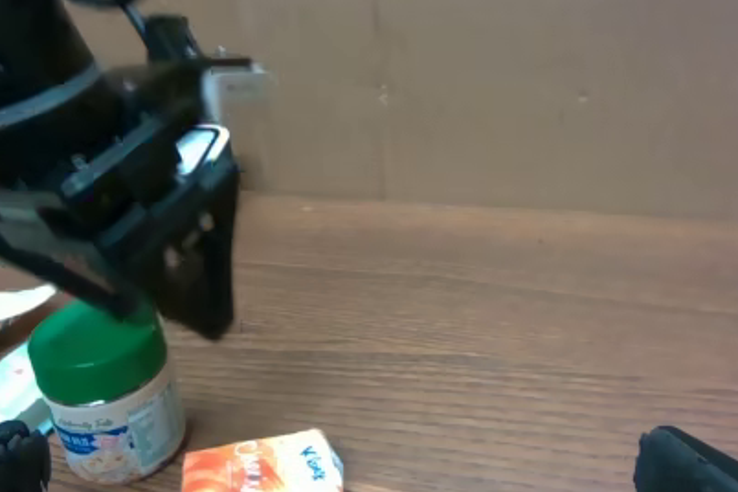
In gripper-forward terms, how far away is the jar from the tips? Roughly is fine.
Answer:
In the pointing direction, the distance still to close between the jaws and the jar is 16 cm.
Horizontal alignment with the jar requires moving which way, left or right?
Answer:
To center on the jar, the arm must translate left.
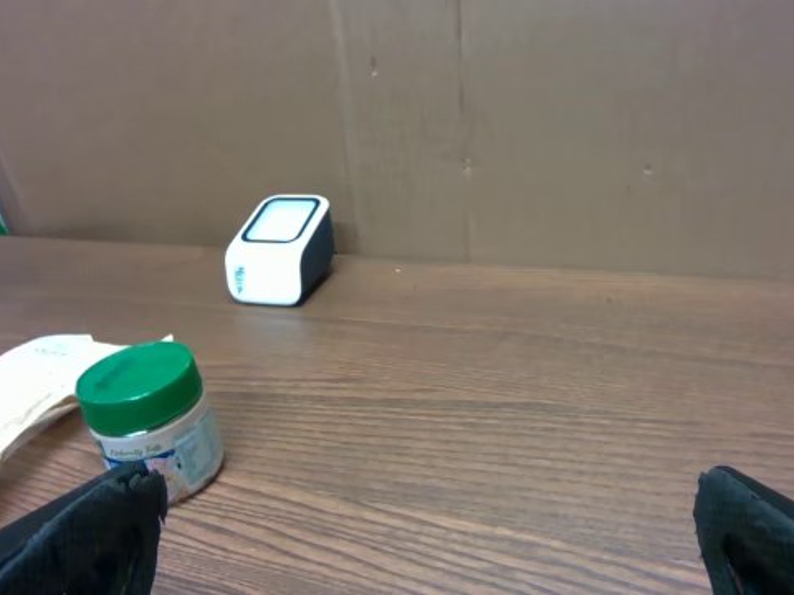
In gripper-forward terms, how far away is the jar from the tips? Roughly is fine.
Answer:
In the pointing direction, the distance still to close between the jaws and the jar is 17 cm.
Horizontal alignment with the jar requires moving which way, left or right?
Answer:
To center on the jar, the arm must translate left.
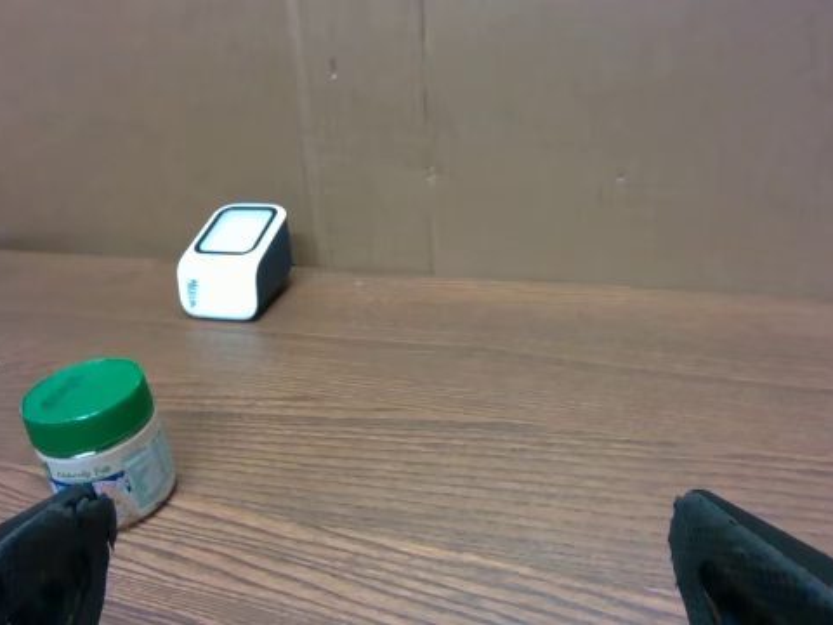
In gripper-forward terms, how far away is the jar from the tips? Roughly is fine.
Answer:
In the pointing direction, the distance still to close between the jaws and the jar is 17 cm.
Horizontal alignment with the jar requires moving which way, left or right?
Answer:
To center on the jar, the arm must translate left.
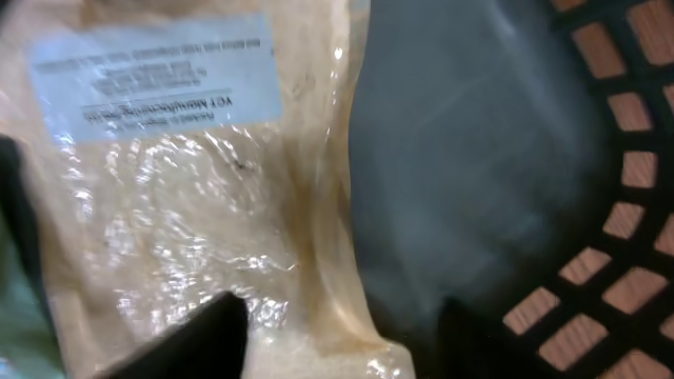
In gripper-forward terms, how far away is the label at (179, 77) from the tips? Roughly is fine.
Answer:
In the pointing direction, the distance still to close between the jaws and the label at (179, 77) is 9 cm.
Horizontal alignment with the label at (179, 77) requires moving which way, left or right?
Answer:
To center on the label at (179, 77), the arm must translate left.
